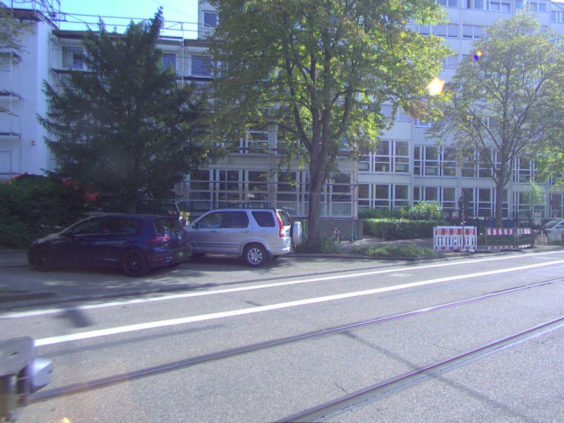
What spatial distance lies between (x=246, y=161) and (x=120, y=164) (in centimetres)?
1052

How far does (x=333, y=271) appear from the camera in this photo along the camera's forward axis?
917 centimetres

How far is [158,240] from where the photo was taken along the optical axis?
8563 millimetres

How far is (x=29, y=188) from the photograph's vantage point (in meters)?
1.70

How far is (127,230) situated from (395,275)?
658cm

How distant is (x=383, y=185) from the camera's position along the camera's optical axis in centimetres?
3564

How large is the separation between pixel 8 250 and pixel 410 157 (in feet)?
91.7

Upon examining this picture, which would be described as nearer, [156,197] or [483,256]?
[483,256]

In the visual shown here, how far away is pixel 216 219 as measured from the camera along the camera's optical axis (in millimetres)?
10746

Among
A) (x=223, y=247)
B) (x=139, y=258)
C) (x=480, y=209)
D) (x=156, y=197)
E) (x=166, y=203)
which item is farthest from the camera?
(x=480, y=209)

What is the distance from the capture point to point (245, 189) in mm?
22275

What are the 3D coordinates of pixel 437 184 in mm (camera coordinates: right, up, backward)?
(14867, 2466, -32261)

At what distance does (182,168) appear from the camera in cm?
1409

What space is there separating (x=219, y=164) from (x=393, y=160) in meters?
16.1

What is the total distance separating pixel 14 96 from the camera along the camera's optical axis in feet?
5.15

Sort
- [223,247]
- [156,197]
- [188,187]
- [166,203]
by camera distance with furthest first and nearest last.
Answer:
[188,187] > [166,203] > [156,197] > [223,247]

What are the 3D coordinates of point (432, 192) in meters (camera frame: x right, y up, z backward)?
(14.81, 1.76, -33.33)

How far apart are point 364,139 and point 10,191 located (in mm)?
13801

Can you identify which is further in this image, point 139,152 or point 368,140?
point 368,140

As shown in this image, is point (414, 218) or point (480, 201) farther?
point (480, 201)

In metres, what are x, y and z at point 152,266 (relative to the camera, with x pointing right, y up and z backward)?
(-3.43, -1.42, -9.49)

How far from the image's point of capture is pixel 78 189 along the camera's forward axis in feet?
41.3

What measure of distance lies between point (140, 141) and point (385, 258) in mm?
9166
